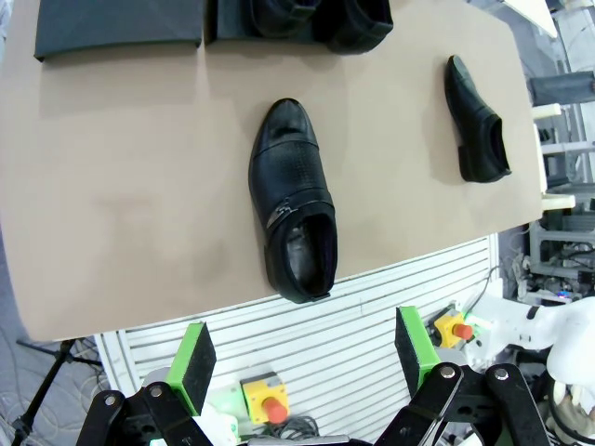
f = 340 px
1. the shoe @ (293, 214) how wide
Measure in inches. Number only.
3.9
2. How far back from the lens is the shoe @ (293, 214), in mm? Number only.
394
